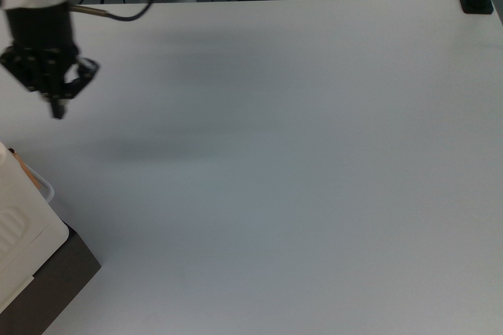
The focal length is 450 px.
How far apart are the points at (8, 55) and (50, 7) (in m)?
0.109
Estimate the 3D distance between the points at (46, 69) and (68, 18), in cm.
8.2
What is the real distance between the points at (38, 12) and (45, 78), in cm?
10.8
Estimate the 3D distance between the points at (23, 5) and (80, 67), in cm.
10.3
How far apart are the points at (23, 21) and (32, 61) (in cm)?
6.8
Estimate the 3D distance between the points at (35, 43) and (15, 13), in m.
0.037
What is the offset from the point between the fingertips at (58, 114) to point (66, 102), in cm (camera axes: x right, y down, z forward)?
1.6, -1.5, -1.4
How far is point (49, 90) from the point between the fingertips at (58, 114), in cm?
4.6
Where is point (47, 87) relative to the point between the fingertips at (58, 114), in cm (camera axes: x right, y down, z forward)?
0.1, -3.0, -4.6
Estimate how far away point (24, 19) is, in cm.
50.1
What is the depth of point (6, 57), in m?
0.576
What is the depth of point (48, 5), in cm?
50.4
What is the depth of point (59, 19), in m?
0.514
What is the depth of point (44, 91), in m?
0.603
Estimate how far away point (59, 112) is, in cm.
63.2
